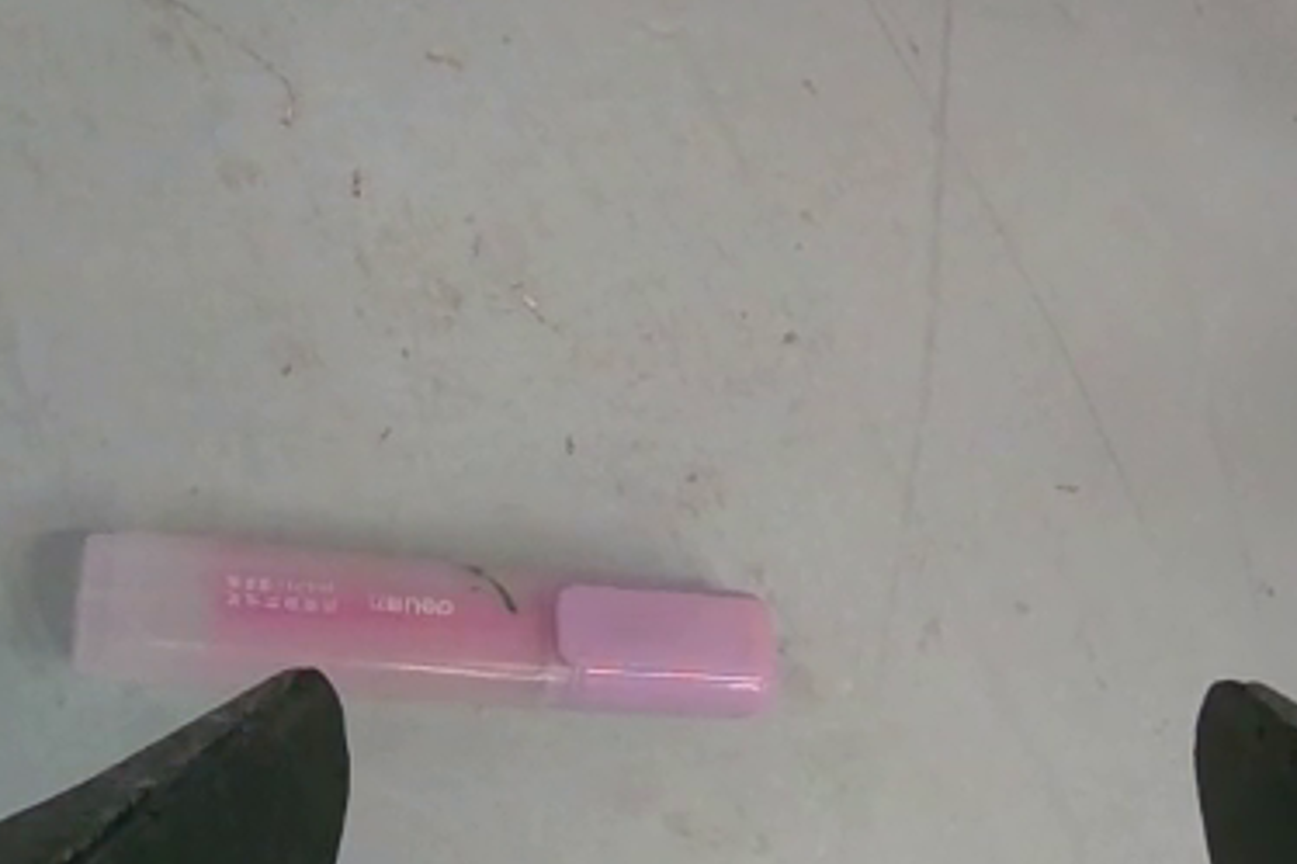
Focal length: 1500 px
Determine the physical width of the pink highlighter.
2.2 cm
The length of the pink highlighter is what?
11.5 cm
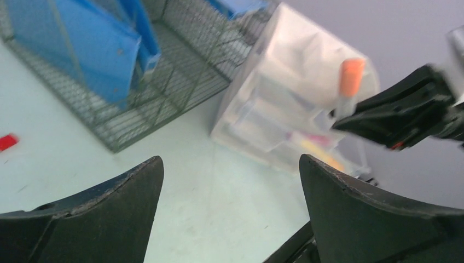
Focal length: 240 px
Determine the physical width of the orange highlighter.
2.3 cm
